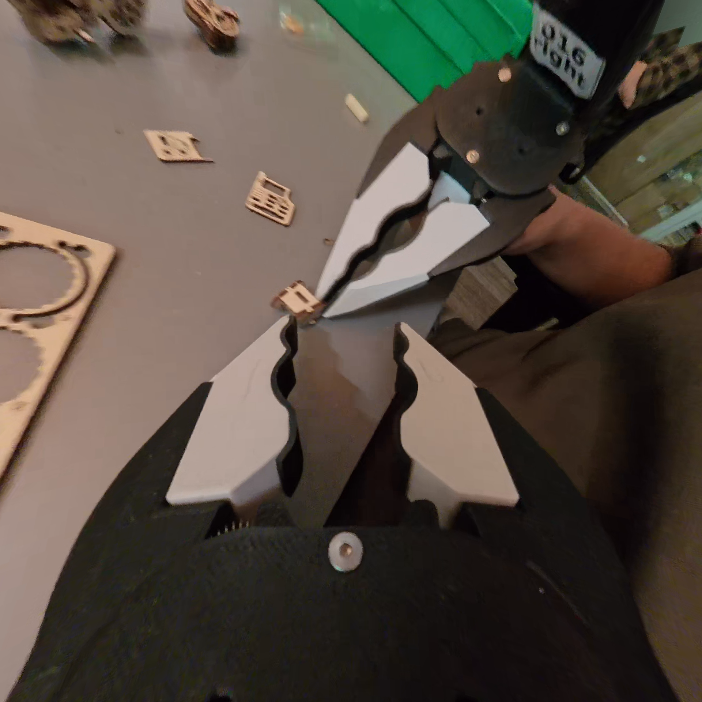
Query: does the point at column 368, row 174 sit further than 100 millimetres away from the lens
Yes or no?
Result: yes
Query: does the point at column 645, row 395 sit further than 400 millimetres away from the lens
Yes or no?
Result: no
Query: does the point at column 274, row 319 sit further than 400 millimetres away from the lens
Yes or no?
Result: no
